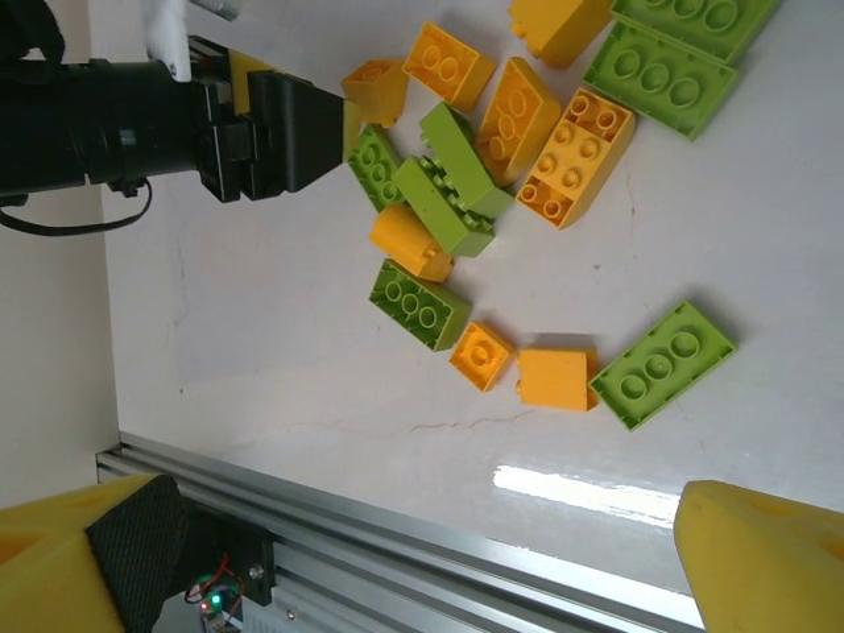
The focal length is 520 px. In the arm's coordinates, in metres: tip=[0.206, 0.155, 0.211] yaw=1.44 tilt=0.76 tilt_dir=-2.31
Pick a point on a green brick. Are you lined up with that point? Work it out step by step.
Green brick: at (683, 346)
Going straight down, the gripper lands at: (674, 369)
Offset right in the picture ≈ 0.004 m
Offset up in the picture ≈ 0.011 m
Picture right, in the arm's axes = (cos(yaw), sin(yaw)) = (cos(1.44), sin(1.44)) = (0.130, 0.991)
Picture up, in the arm's axes = (-sin(yaw), cos(yaw)) = (-0.991, 0.130)
Move = offset right × picture right + offset up × picture up = 0.004 × (0.130, 0.991) + 0.011 × (-0.991, 0.130) = (-0.010, 0.005) m
New position = tip + move = (0.206, 0.155) + (-0.010, 0.005) = (0.196, 0.160) m
Length of the move = √((-0.010)² + 0.005²) = 0.011 m
Lined up (within 0.02 m)? 0.011 < 0.02, so yes
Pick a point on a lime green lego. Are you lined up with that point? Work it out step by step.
Lime green lego: at (462, 231)
Going straight down, the gripper lands at: (674, 369)
Offset right in the picture ≈ -0.106 m
Offset up in the picture ≈ 0.069 m
Picture right, in the arm's axes = (cos(yaw), sin(yaw)) = (cos(1.44), sin(1.44)) = (0.130, 0.991)
Picture up, in the arm's axes = (-sin(yaw), cos(yaw)) = (-0.991, 0.130)
Move = offset right × picture right + offset up × picture up = -0.106 × (0.130, 0.991) + 0.069 × (-0.991, 0.130) = (-0.082, -0.096) m
New position = tip + move = (0.206, 0.155) + (-0.082, -0.096) = (0.124, 0.059) m
Length of the move = √((-0.082)² + (-0.096)²) = 0.126 m
Lined up (within 0.02 m)? 0.126 ≥ 0.02, so no
